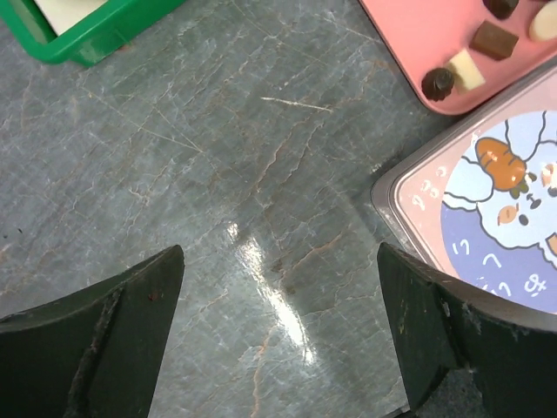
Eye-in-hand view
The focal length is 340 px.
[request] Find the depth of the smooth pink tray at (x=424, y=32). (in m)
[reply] The depth is 0.316 metres.
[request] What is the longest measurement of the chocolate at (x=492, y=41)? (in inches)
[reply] 1.5 inches end to end.
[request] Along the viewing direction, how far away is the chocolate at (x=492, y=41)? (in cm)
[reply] About 30.5 centimetres from the camera.
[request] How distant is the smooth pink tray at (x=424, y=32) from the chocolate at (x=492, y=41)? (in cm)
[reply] Roughly 5.9 centimetres.
